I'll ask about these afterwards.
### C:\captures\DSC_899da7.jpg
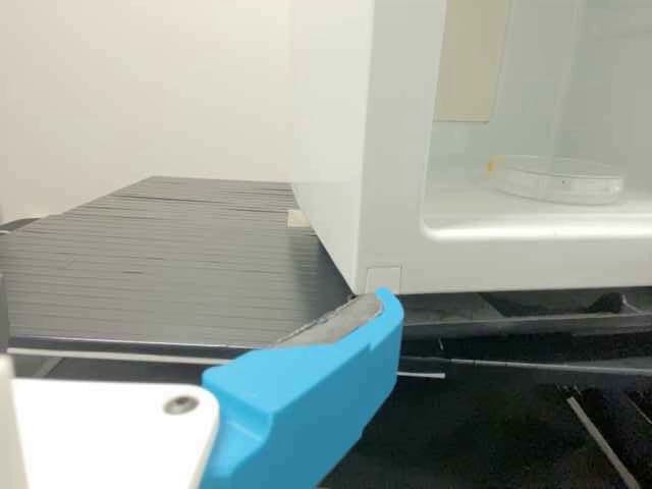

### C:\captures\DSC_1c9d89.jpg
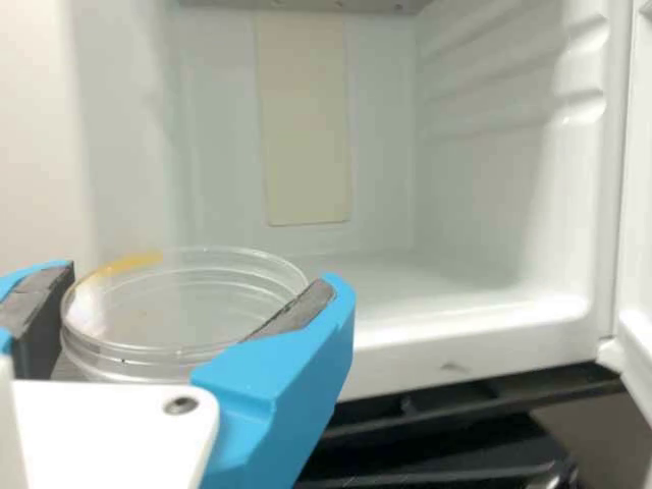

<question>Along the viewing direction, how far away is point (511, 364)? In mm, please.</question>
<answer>Around 297 mm</answer>
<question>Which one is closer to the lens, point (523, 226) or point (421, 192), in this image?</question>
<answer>Point (523, 226)</answer>
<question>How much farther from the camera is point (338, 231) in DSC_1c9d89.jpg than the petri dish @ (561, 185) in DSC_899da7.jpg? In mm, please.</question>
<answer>227 mm</answer>
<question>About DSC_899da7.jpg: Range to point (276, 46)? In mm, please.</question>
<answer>Around 977 mm</answer>
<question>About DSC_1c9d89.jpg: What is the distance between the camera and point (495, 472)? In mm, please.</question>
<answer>Around 260 mm</answer>
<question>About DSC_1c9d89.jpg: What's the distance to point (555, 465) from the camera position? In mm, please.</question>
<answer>Around 259 mm</answer>
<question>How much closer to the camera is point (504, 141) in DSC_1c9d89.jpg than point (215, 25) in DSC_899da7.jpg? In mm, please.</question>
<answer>587 mm</answer>
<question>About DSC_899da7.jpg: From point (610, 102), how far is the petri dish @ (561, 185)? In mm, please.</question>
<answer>Around 207 mm</answer>
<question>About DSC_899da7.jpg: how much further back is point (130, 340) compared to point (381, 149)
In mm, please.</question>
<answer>Around 51 mm</answer>
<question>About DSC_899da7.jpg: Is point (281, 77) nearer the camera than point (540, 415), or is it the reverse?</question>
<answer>Point (540, 415)</answer>
